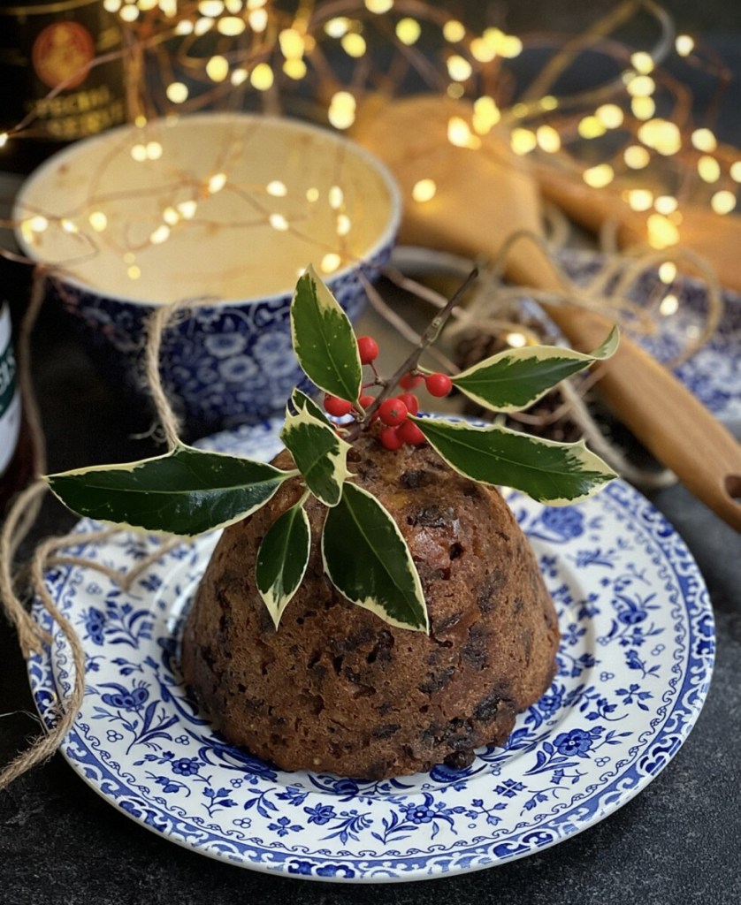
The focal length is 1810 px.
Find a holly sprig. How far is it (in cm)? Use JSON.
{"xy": [327, 469], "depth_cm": 60.9}
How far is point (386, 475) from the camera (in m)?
0.67
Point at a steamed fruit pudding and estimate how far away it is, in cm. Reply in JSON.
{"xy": [366, 558], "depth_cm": 62.4}
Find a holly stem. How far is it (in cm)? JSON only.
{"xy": [416, 352], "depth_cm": 65.0}
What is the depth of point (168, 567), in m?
0.78
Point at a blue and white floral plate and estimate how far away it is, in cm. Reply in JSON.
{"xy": [420, 813], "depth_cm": 64.8}
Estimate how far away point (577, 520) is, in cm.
79.1
